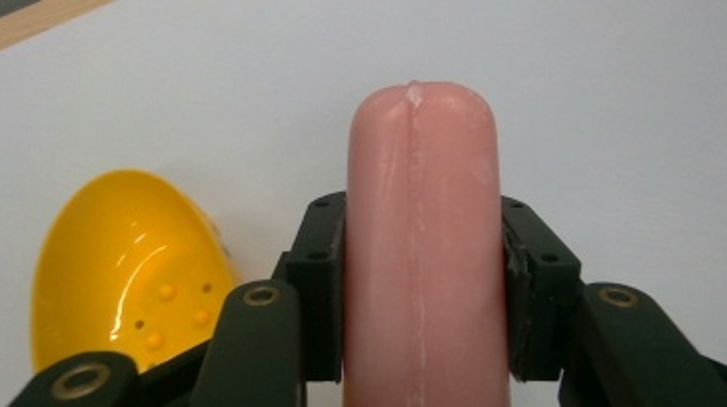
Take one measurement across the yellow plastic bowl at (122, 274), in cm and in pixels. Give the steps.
Physical size ≈ 7.2 cm
Opposite edges: (34, 271), (236, 271)
Size in pixels = 236 - 34 = 202 px
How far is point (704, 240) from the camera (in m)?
0.215
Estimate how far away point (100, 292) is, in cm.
17.8
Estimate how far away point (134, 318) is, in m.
0.187
